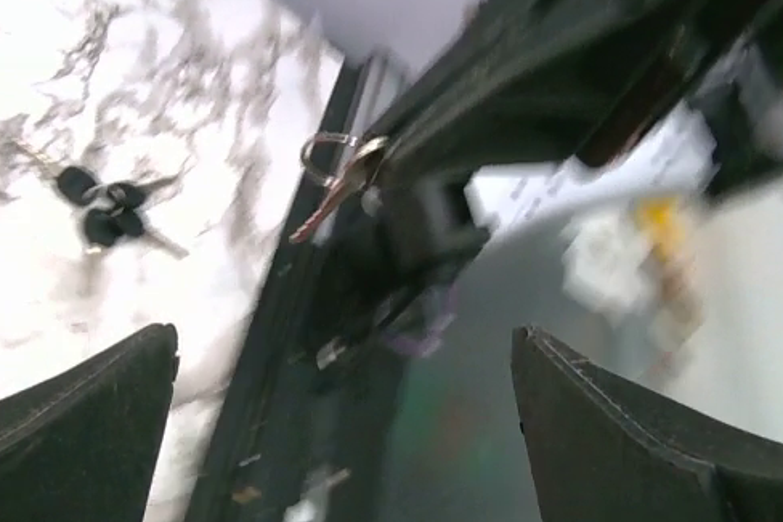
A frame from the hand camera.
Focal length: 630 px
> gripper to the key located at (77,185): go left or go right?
The answer is left.
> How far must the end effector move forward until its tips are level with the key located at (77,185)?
Around 232 millimetres to go.
